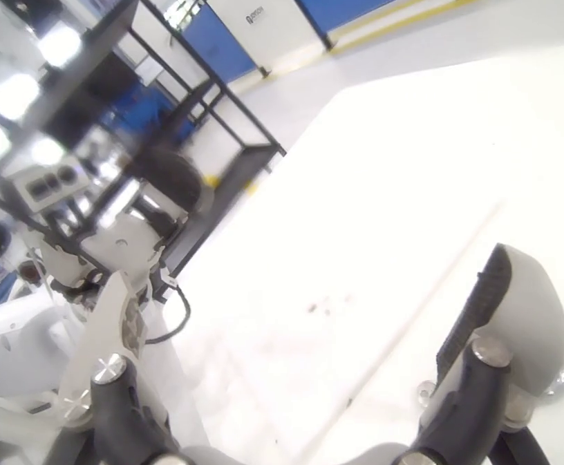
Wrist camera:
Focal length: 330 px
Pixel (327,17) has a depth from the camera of 2.87 metres.
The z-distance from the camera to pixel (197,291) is 0.60 metres.
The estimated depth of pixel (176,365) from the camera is 0.50 metres.
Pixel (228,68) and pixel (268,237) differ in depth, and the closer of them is pixel (268,237).
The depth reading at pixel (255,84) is 4.30 metres.
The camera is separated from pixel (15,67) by 4.26 metres.
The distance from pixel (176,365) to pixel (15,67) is 5.38 metres.
